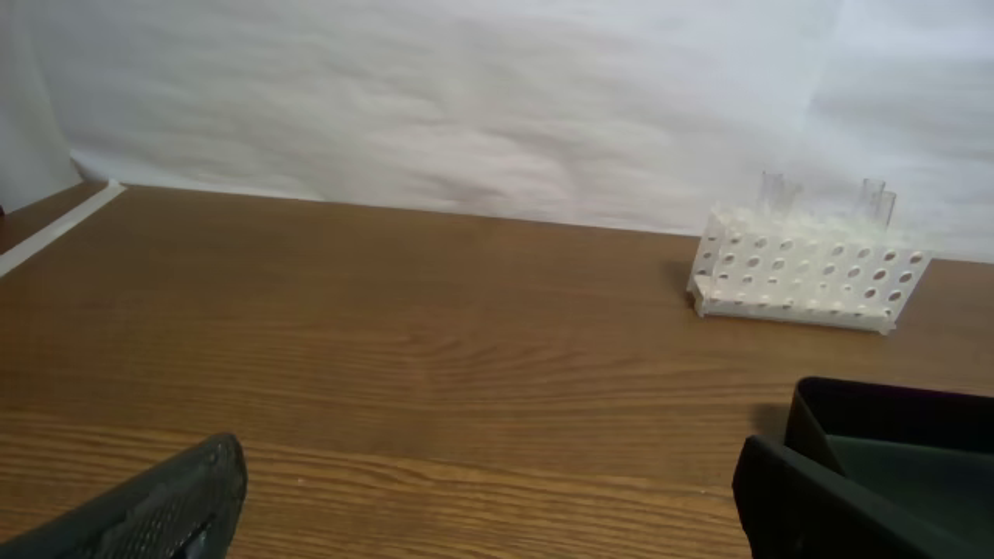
[request] tcp to the rack at 808,272 along the approach axis, how far
Reply in plain English.
[reply] Something like 34.5 cm.
[request] Sideways adjustment for the rack at 808,272? Reply in plain English.
[reply] For the rack at 808,272: 26.3 cm right.
